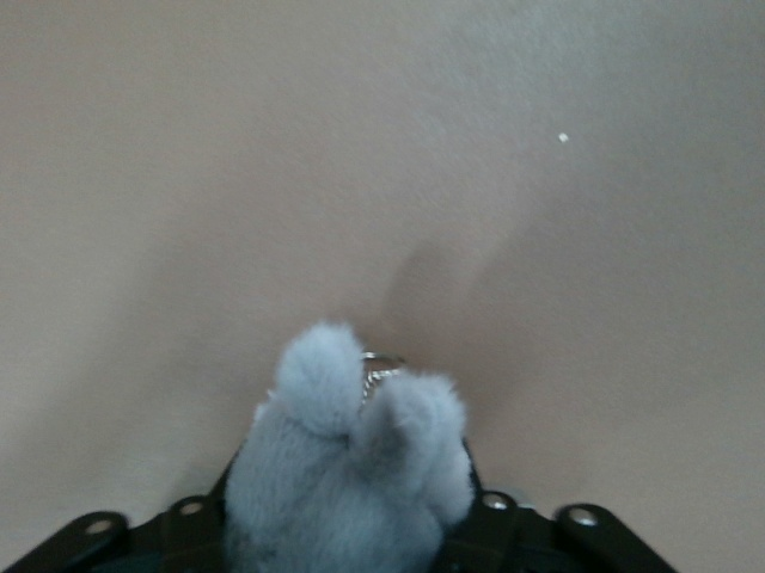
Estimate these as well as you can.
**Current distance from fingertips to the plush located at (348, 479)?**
61 millimeters.

